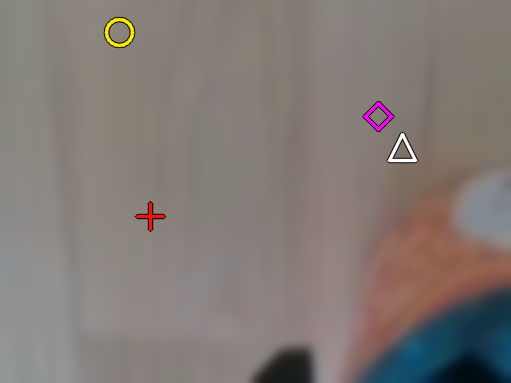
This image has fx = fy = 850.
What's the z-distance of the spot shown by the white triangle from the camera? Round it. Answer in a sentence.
It's roughly 14 cm from the lens.

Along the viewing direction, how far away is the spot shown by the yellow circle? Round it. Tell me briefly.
14 cm, roughly.

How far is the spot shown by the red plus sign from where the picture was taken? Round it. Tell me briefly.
15 cm, roughly.

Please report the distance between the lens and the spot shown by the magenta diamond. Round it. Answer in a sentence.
That's 14 cm.

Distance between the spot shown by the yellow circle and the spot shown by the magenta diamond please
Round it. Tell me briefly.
Somewhere around 4 cm.

